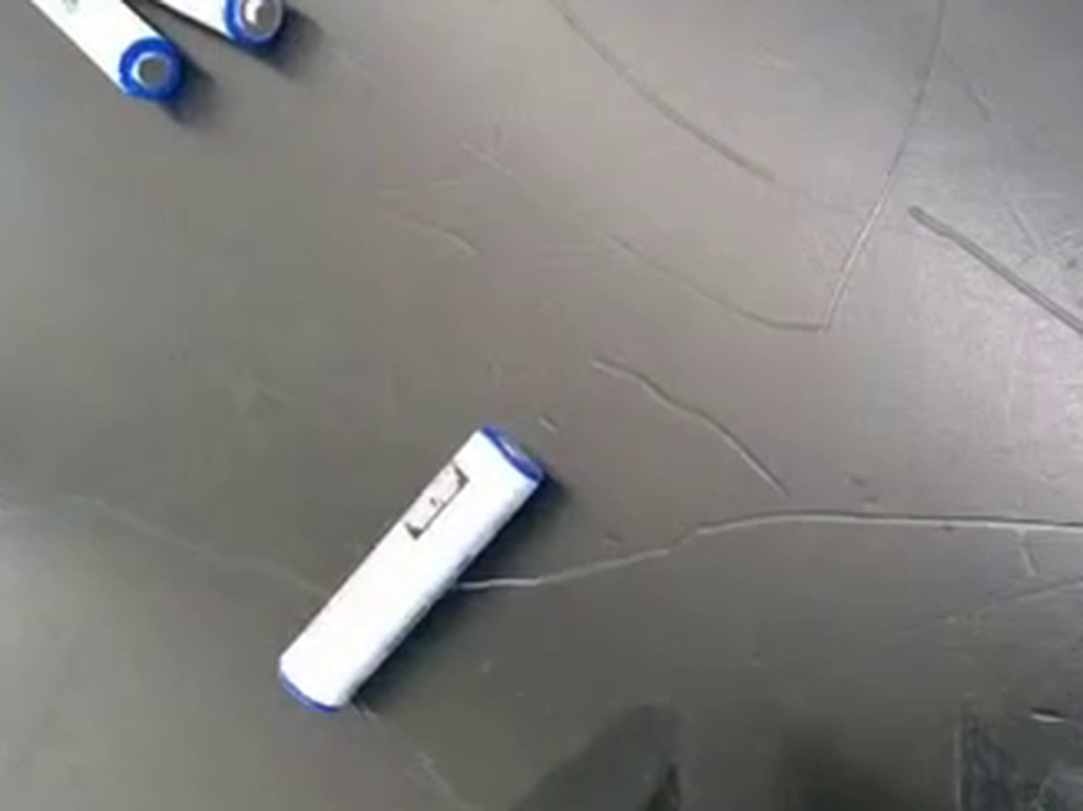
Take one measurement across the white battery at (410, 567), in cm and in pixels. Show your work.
Physical size ~ 4.4 cm
Edges: (296, 697), (518, 446)
Size in pixels = sqrt((518 - 296)**2 + (697 - 446)**2) = 335 px
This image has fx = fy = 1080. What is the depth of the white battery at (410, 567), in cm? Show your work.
Distance from the camera = focal length * physical size / size in pixels = 1080 * 4.4 / 335 = 14.2 cm
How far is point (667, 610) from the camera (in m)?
0.135
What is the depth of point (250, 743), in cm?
15.4
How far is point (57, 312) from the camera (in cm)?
17.9
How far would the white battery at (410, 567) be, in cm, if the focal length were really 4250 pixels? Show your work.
Distance from the camera = focal length * physical size / size in pixels = 4250 * 4.4 / 335 = 55.8 cm
